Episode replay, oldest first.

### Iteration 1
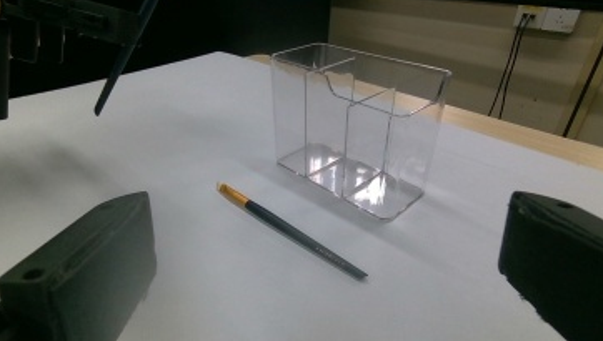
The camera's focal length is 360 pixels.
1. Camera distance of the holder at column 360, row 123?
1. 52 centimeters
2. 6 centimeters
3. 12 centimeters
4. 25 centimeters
4
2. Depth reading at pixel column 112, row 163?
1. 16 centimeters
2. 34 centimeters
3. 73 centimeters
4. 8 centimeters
2
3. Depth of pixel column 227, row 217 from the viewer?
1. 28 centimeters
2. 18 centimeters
1

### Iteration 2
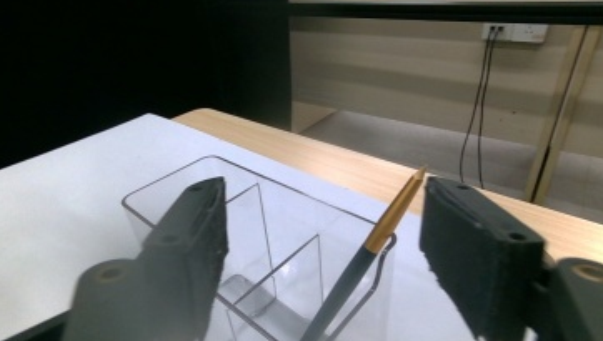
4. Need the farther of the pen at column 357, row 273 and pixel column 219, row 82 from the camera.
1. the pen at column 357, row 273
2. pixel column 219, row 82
2
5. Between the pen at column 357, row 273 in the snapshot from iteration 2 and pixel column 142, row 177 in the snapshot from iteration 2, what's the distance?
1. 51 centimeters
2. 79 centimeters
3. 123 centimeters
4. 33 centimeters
4

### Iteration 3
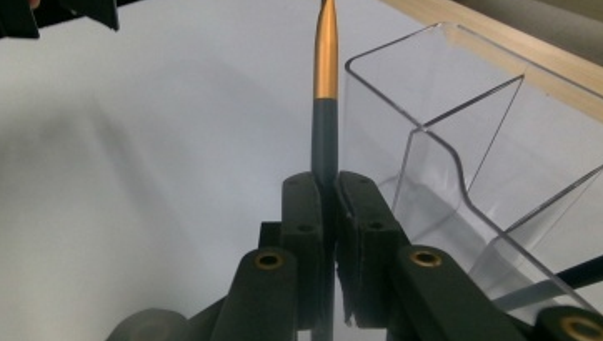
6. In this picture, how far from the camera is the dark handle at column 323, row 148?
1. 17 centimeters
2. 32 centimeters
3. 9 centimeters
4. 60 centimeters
3
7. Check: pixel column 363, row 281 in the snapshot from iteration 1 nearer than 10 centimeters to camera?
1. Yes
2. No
2
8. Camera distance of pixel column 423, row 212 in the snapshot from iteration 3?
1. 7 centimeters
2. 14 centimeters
2
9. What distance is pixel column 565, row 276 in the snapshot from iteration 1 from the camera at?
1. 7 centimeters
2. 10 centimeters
1
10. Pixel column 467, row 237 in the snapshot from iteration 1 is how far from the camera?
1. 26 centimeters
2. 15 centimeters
1
